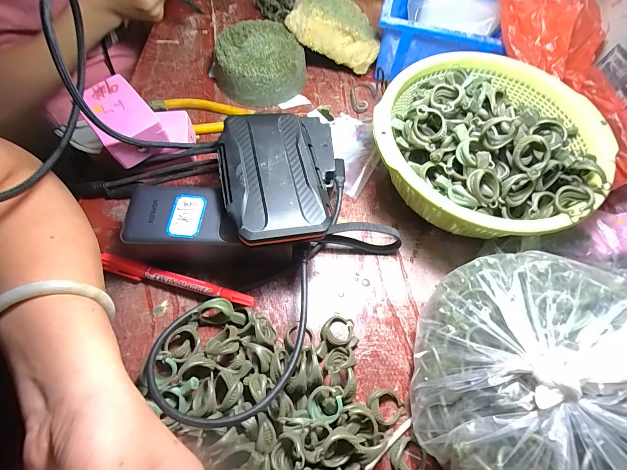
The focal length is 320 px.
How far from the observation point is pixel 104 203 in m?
0.31

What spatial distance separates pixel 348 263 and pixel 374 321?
5.7 centimetres

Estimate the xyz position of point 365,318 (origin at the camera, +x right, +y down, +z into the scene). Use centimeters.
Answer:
(4.5, 7.2, 27.4)

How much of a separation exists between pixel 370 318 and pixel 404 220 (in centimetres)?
11.0

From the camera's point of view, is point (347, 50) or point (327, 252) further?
point (347, 50)

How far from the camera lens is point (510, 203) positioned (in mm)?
260

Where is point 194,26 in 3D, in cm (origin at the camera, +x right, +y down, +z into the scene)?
(-16.7, -29.4, 45.1)

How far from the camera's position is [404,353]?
263mm

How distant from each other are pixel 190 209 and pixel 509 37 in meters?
0.37

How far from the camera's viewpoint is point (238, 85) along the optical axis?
0.37 meters

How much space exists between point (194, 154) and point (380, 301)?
8.61 inches

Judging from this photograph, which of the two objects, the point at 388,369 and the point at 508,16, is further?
the point at 508,16

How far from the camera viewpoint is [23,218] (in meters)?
0.23

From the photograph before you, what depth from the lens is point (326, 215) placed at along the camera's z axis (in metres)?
0.24

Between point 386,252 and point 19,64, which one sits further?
point 19,64

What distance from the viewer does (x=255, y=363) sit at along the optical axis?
23.7 centimetres

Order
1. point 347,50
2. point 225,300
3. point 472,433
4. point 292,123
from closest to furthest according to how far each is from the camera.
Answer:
point 472,433 < point 225,300 < point 292,123 < point 347,50

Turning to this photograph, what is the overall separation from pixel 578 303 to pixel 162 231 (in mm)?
279

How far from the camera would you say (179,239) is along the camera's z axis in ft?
0.80

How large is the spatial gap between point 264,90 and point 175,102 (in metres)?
0.10

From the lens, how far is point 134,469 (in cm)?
14.6

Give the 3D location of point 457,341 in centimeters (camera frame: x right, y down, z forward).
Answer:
(9.6, 7.1, 21.4)

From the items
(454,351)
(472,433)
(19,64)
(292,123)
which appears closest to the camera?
(472,433)
